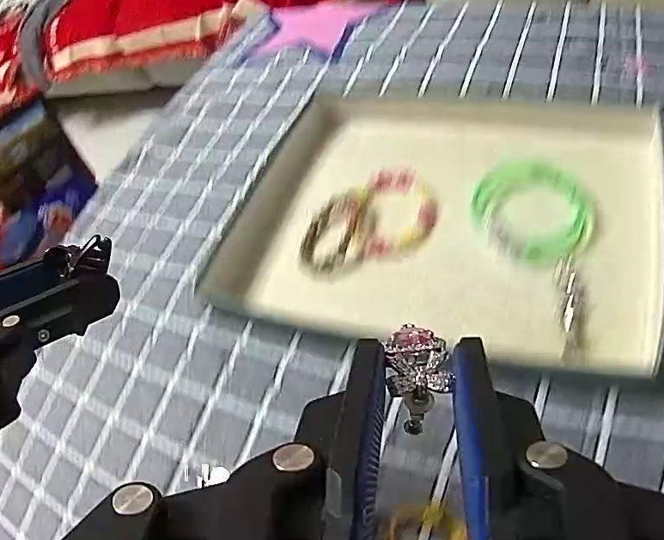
Tell me how far into the scene the surface at 89,507 sits, measured from the camera. I need it in meters. Answer in a sentence. Answer: The surface at 89,507 sits 0.316 meters from the camera.
Tell me how far into the scene the surface at 317,174 sits, measured from the camera. I need it in meters. Answer in a sentence. Answer: The surface at 317,174 sits 0.426 meters from the camera.
Tell me how far into the scene the surface at 244,187 sits, measured from the camera. I need it in meters. Answer in a sentence. Answer: The surface at 244,187 sits 0.450 meters from the camera.
